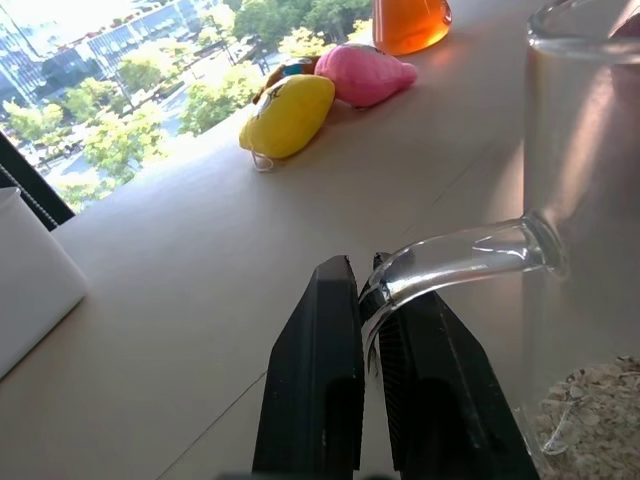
what is distance of the surface at (x=310, y=293) to the camera
Give it in m. Answer: Estimated at 0.077 m.
quick check: the surface at (x=215, y=225) or the surface at (x=193, y=463) closer to cam? Answer: The nearer one is the surface at (x=193, y=463).
what depth is the surface at (x=217, y=143) at
Give it in m. Answer: Maybe 0.474 m.
